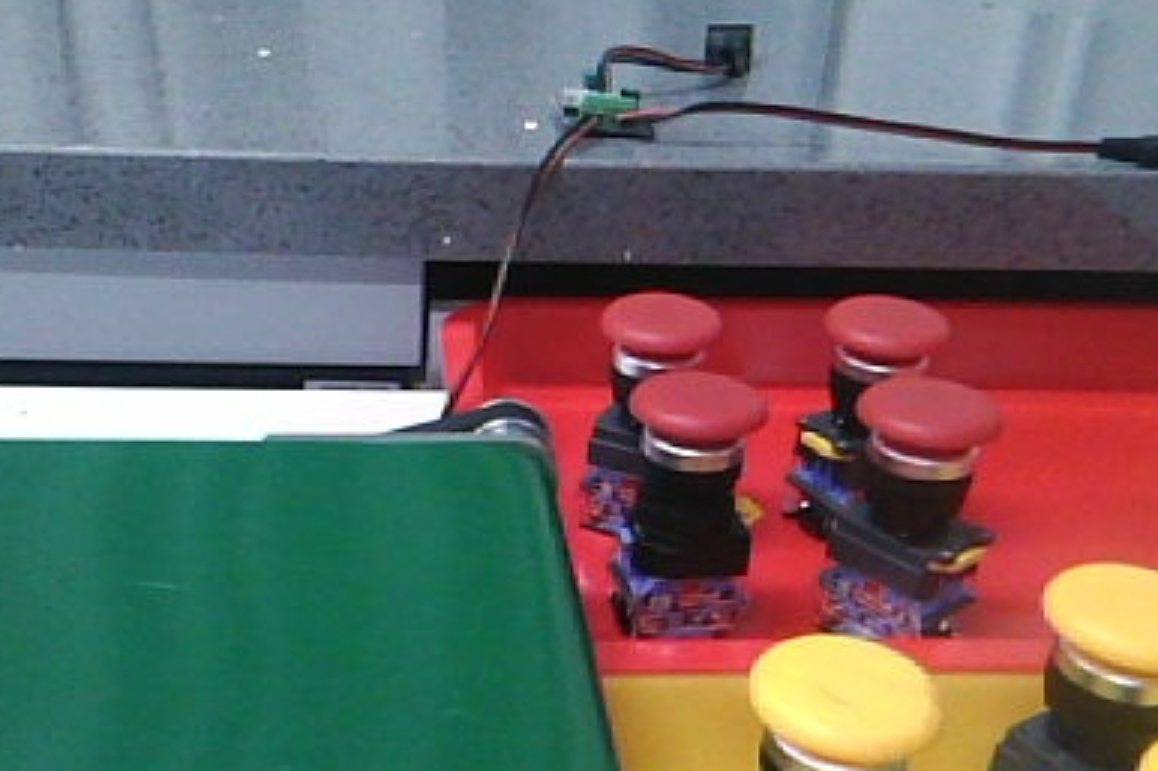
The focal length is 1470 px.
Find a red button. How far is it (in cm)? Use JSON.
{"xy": [691, 409], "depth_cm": 40.4}
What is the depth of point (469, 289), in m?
0.580
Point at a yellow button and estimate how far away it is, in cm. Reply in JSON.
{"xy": [838, 694], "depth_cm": 29.3}
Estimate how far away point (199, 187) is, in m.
0.540
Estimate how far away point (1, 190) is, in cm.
53.7
